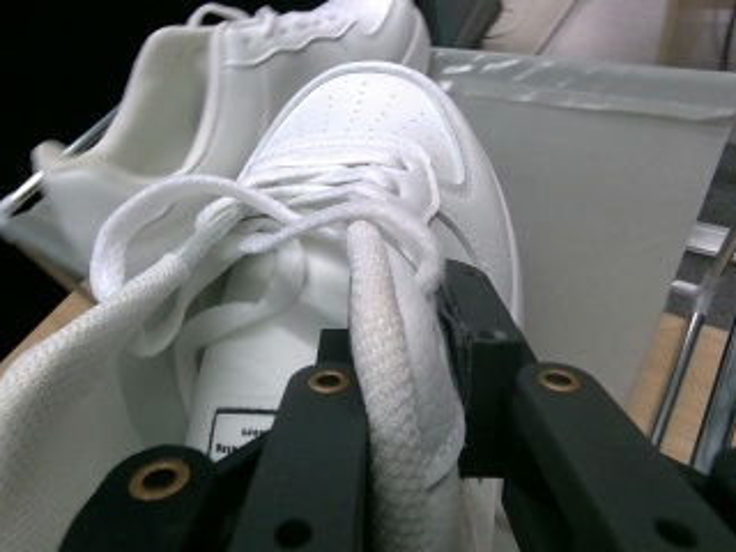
Point (585, 422) appears at a camera distance of 6.3 cm.
distance from point (139, 180) to point (647, 139) is roughly 25.3 cm
The distance separating point (534, 231) and point (675, 74) is roughly 13.4 cm.
The nearer to the camera, of point (576, 77) and point (569, 175), is point (569, 175).
Between point (675, 74) and point (139, 180), the object deeper in the scene is point (675, 74).
Measured in 3D, the distance from point (569, 175) to point (585, 422) is 22.7 cm.
From the viewpoint of this photo, point (534, 231) is 24.7 cm away.
